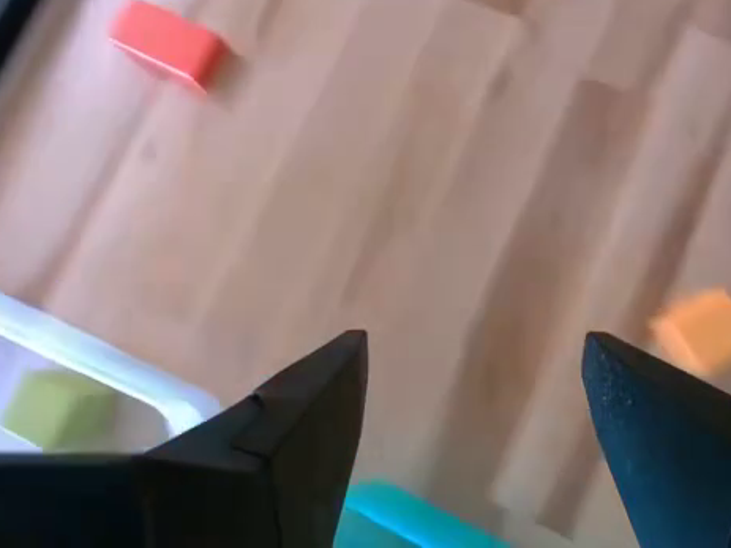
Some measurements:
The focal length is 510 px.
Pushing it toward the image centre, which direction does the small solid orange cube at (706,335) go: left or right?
left
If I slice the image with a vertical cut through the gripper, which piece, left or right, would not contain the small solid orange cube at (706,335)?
left
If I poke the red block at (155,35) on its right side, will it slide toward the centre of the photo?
no
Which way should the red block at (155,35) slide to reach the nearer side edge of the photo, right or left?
left
